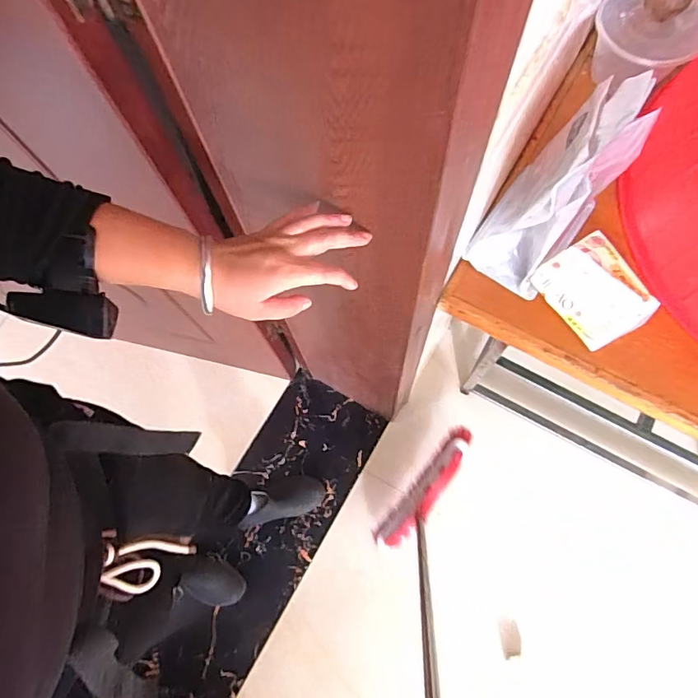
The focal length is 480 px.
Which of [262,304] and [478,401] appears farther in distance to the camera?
[478,401]

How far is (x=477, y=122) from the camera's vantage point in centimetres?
32.8

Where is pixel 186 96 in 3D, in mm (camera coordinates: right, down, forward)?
(-142, -220, 423)

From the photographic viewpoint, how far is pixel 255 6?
0.307 meters

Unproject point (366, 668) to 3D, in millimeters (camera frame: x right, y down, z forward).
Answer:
(40, 722, 1094)

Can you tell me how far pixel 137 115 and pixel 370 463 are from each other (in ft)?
3.078

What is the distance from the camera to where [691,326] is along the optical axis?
0.598m

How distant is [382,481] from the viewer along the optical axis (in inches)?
46.70

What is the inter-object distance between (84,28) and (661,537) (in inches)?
54.80

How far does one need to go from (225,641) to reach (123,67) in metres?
1.157

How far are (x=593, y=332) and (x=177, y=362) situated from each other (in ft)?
3.381

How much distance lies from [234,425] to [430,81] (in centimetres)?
109.3

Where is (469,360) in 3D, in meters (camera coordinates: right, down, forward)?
(0.310, 0.029, 1.244)

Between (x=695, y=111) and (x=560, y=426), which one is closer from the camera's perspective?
(x=695, y=111)

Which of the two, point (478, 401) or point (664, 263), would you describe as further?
point (478, 401)

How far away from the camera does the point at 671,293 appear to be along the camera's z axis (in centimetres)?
60.6

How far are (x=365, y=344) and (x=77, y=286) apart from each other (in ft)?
1.517

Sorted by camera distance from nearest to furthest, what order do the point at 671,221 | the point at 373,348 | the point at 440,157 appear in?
1. the point at 440,157
2. the point at 671,221
3. the point at 373,348

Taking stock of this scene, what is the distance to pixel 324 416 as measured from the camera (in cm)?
125.5

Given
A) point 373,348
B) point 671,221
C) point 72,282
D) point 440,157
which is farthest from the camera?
point 373,348

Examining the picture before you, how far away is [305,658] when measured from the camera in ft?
3.720

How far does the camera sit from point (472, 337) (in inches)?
49.27

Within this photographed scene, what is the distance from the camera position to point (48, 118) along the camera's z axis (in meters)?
0.462
